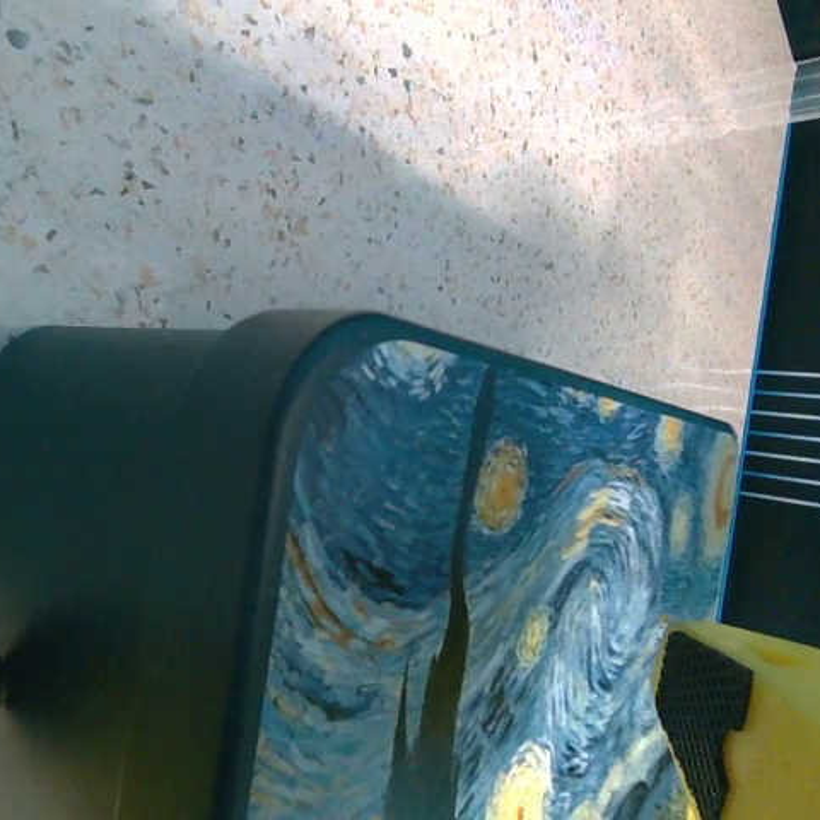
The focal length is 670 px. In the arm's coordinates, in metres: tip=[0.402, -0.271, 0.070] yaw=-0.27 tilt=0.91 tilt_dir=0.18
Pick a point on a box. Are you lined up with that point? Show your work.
Box: at (484, 564)
Going straight down, the gripper lands at: (321, 653)
Gap right in the image ≈ 0.009 m
Gap up in the image ≈ 0.015 m
Image right, in the arm's axes = (cos(yaw), sin(yaw)) = (cos(-0.27), sin(-0.27)) = (0.964, -0.267)
Image up, in the arm's axes = (-sin(yaw), cos(yaw)) = (0.267, 0.964)
Move = gap right × image right + gap up × image up = 0.009 × (0.964, -0.267) + 0.015 × (0.267, 0.964) = (0.013, 0.012) m
Target = tip + move = (0.402, -0.271) + (0.013, 0.012) = (0.415, -0.259) m
Length of the move = √(0.013² + 0.012²) = 0.018 m
Lined up (within 0.02 m)? 0.018 < 0.02, so yes
